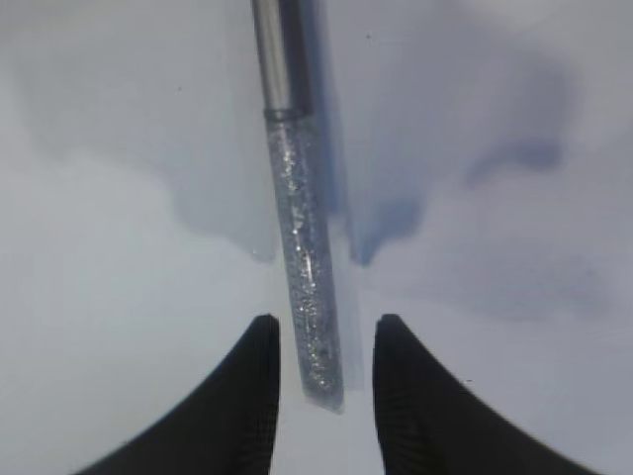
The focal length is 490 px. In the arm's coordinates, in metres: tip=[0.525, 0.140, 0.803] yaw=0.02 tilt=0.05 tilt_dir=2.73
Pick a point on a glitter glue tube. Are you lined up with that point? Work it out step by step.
Glitter glue tube: pixel (302, 256)
Spot straight below the gripper: (329, 294)
Gap right in the image ≈ -0.008 m
Gap up in the image ≈ 0.012 m
Image right, in the arm's axes = (cos(yaw), sin(yaw)) = (cos(0.02), sin(0.02)) = (1.000, 0.020)
Image up, in the arm's axes = (-sin(yaw), cos(yaw)) = (-0.020, 1.000)
Move = gap right * image right + gap up * image up = -0.008 * (1.000, 0.020) + 0.012 * (-0.020, 1.000) = (-0.008, 0.012) m
Goal = tip + move = (0.525, 0.140) + (-0.008, 0.012) = (0.517, 0.152) m
Distance to move = sqrt((-0.008)^2 + 0.012^2) = 0.014 m
Lined up (within 0.02 m)? 0.014 < 0.02, so yes
